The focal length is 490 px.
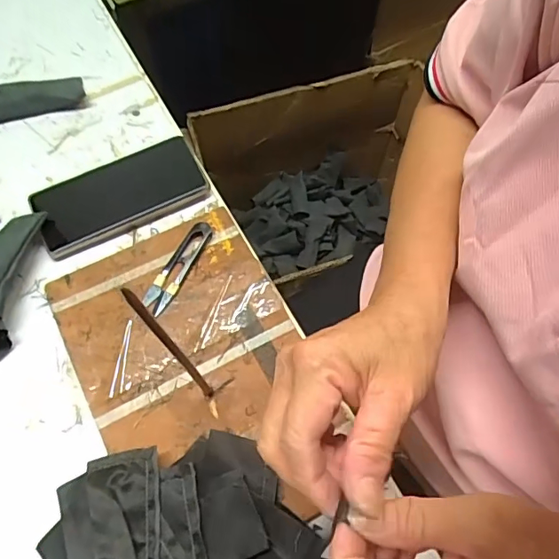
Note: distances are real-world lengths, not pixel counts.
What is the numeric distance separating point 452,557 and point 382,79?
84.6 centimetres

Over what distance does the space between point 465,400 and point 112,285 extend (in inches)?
11.85

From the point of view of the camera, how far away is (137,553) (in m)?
0.331

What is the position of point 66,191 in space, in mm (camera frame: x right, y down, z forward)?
(-205, -85, 476)

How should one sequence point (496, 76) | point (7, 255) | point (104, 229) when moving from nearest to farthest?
point (496, 76) → point (7, 255) → point (104, 229)

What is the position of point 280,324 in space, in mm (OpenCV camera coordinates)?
(1, 38, 422)

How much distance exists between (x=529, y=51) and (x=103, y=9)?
506 millimetres

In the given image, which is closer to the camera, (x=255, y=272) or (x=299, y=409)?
(x=299, y=409)

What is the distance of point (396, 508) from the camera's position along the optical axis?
0.206m

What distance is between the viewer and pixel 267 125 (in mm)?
927

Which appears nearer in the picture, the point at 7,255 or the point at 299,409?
the point at 299,409

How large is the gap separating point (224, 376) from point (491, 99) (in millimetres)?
276

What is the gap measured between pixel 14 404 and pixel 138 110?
0.311 meters

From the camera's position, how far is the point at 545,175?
0.235 m

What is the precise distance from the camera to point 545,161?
0.763 feet

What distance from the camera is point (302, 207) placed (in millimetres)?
1054

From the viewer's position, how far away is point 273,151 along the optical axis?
3.317 ft

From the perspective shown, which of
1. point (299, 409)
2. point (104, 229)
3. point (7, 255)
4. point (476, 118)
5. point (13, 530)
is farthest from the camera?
point (104, 229)

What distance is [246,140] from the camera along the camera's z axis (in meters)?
0.956

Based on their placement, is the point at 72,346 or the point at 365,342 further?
the point at 72,346

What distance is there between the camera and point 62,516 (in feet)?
1.195

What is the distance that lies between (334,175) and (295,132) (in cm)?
18.9

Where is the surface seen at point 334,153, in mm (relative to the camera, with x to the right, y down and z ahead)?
(120, -272, 1068)
